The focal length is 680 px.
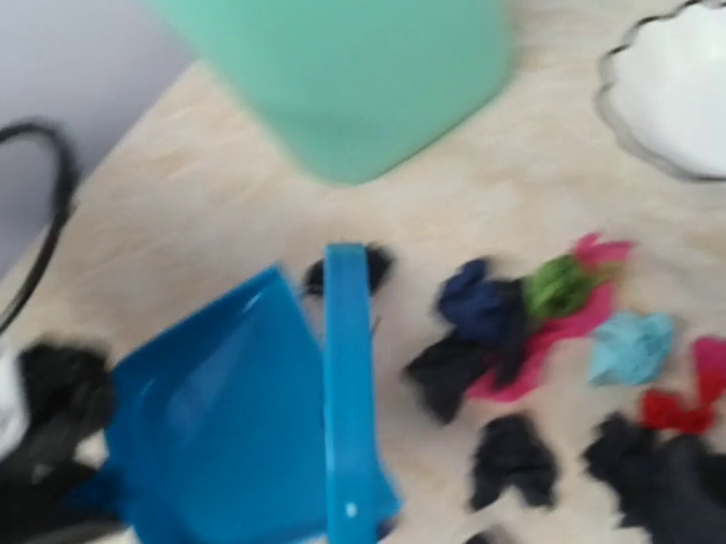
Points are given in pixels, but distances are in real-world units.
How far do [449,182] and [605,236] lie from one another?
11.2cm

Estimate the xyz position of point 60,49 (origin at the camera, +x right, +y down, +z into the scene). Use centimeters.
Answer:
(-28.8, -21.3, 59.7)

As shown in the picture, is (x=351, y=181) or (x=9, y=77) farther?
(x=9, y=77)

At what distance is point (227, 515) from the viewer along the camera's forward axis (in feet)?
0.935

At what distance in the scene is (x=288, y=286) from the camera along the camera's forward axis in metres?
0.318

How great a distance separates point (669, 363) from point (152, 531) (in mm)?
259

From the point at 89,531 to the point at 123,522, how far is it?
0.056ft

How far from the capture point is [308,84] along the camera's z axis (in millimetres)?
386

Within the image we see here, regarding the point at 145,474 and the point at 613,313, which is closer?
the point at 145,474

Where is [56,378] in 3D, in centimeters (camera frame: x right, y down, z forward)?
(-9.6, 3.3, 20.0)

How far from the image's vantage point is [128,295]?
0.521 meters

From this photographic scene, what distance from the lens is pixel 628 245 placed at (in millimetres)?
359

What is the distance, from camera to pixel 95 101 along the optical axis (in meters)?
0.644

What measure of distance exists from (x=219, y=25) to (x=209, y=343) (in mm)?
166

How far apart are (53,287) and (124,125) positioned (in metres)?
0.200

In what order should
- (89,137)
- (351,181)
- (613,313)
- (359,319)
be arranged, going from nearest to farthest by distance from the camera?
(359,319) → (613,313) → (351,181) → (89,137)

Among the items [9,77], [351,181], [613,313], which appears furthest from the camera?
[9,77]

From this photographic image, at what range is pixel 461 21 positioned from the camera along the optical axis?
1.311 ft

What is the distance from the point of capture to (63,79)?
611 mm

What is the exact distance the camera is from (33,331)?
1.814 feet

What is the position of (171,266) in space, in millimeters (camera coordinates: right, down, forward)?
(-149, -4, 517)

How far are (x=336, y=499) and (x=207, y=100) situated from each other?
564 millimetres

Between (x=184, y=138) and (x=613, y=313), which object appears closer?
(x=613, y=313)
